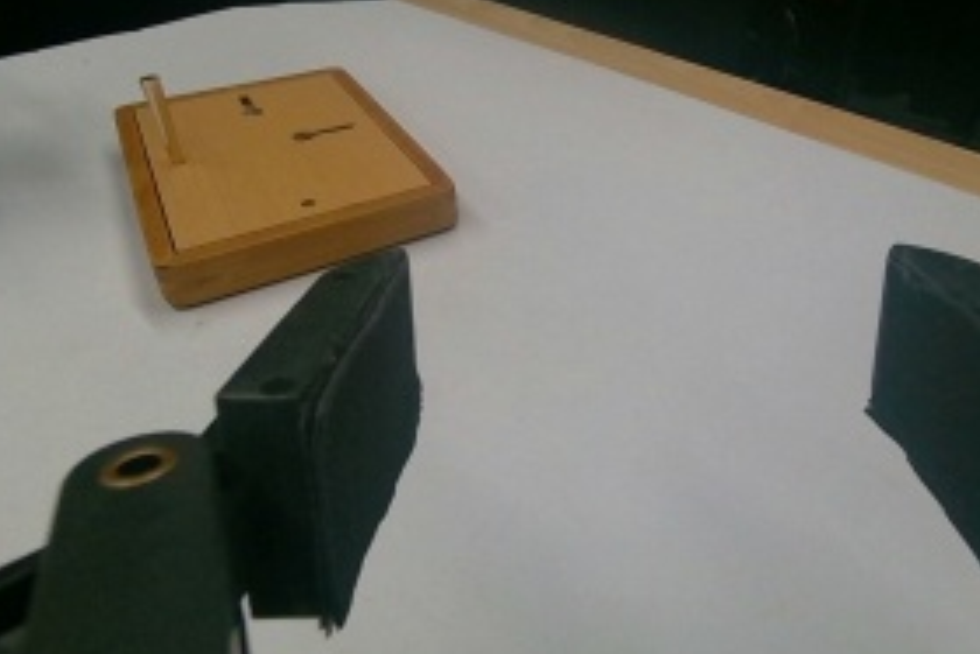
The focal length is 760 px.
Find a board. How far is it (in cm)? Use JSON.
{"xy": [278, 176], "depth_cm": 34.1}
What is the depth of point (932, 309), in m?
0.087
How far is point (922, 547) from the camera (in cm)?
20.9
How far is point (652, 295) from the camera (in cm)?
29.9
